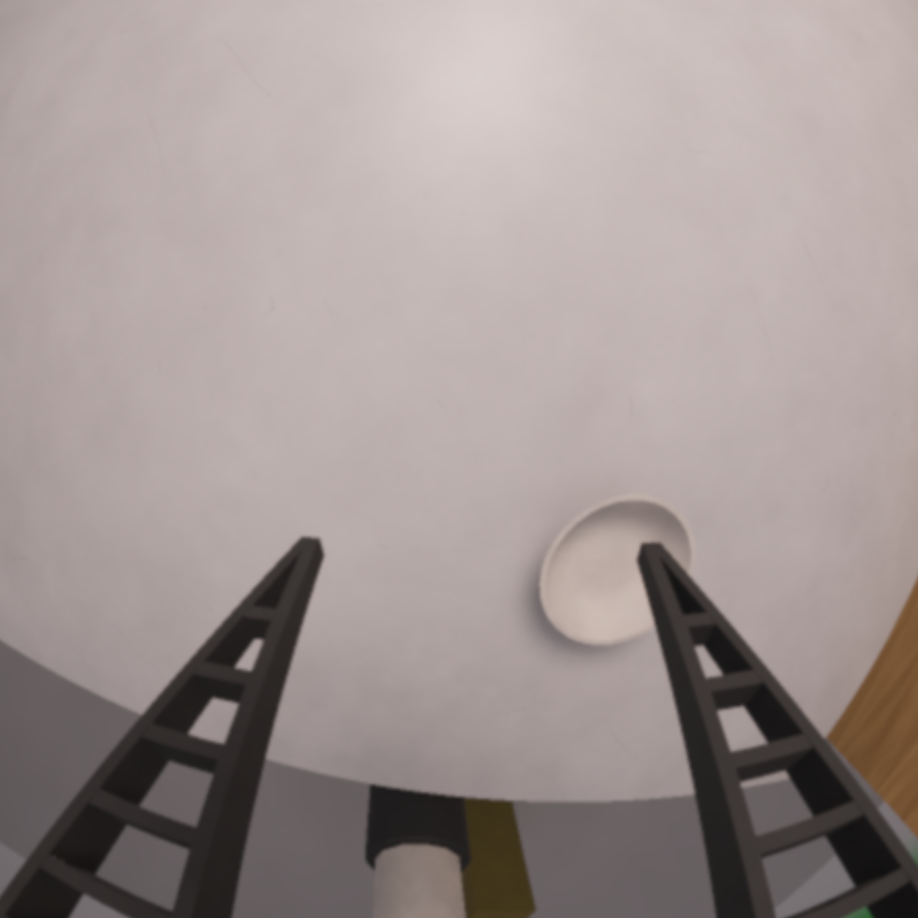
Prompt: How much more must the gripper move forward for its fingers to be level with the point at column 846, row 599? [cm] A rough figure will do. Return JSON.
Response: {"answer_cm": 12}

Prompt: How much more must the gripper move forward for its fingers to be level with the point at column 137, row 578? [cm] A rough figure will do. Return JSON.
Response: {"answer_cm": 8}

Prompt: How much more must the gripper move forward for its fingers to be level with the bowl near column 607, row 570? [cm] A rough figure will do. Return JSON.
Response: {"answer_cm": 11}

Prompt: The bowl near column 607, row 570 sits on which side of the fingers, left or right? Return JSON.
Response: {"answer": "right"}

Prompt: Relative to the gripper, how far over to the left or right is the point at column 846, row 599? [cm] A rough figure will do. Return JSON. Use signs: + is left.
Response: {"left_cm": -30}

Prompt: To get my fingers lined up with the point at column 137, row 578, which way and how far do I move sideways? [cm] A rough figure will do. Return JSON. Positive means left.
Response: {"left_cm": 21}

